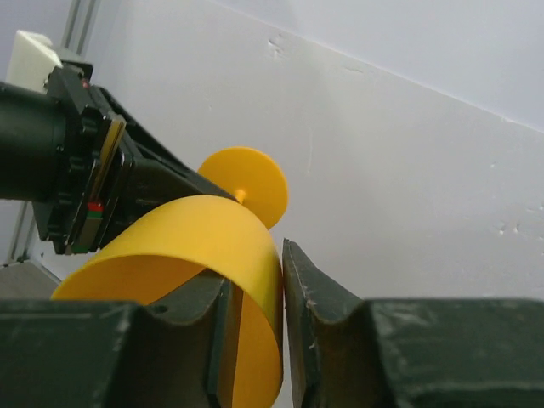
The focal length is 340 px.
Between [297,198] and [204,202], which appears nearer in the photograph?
[204,202]

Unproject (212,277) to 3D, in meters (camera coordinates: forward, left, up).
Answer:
(0.099, 0.016, -0.021)

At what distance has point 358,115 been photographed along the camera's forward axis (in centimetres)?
45.8

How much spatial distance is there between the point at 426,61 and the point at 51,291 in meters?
0.743

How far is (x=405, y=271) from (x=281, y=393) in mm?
281

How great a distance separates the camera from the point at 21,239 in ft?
2.286

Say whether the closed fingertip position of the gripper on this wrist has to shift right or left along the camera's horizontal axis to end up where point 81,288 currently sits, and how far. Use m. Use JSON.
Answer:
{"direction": "left", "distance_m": 0.062}

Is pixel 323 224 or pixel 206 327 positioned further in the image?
pixel 323 224

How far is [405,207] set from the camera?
1.462 feet

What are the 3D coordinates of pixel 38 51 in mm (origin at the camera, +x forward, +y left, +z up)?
(205, 142, 97)

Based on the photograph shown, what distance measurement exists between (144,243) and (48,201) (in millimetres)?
89

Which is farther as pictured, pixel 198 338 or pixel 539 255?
pixel 539 255

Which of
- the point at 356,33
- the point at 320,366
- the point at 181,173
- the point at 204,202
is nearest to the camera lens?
the point at 320,366

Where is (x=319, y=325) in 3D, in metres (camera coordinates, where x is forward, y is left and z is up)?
(0.060, -0.009, -0.021)

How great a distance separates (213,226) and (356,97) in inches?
15.49

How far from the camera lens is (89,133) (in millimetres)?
146

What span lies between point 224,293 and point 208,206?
2.23 inches

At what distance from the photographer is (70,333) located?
33mm

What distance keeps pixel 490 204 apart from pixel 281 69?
33.5cm

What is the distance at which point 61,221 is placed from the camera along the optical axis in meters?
0.166

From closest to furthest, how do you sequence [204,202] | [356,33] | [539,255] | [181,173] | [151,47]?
[204,202] < [181,173] < [539,255] < [356,33] < [151,47]

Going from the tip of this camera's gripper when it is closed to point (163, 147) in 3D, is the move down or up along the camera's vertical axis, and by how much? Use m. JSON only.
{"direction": "up", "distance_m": 0.056}

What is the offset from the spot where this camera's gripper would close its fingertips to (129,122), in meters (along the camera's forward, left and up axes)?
(0.058, 0.084, 0.071)

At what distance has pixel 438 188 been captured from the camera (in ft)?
1.408

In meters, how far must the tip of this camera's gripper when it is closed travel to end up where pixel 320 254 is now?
0.356

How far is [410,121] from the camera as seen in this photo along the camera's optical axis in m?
0.435

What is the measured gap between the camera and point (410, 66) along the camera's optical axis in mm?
431
